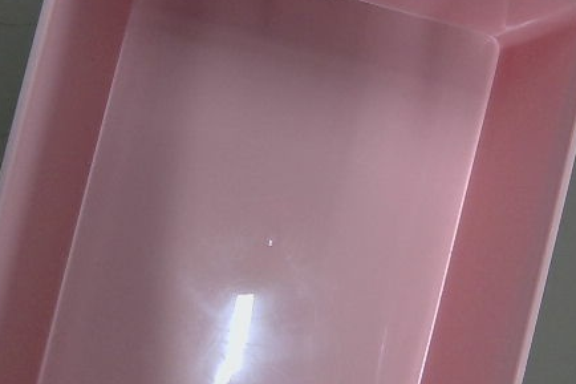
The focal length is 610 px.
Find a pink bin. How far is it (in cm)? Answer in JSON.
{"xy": [275, 215], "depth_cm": 37.3}
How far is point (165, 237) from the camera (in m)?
0.365
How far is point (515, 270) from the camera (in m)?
0.310
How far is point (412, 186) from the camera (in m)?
0.383
